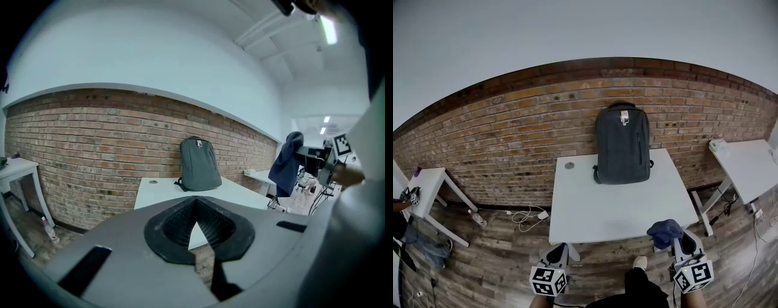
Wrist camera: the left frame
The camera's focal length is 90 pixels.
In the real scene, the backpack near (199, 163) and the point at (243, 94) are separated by 39.1 in, point to point.
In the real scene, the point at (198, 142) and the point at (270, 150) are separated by 71.9 in, point to point.
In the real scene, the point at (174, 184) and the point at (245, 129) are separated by 45.5 in, point to point.
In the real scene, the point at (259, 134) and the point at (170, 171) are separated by 58.8 in, point to point.
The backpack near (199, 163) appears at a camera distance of 23.8 in.
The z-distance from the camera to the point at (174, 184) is 25.7 in.
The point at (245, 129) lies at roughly 45.5 in from the camera.
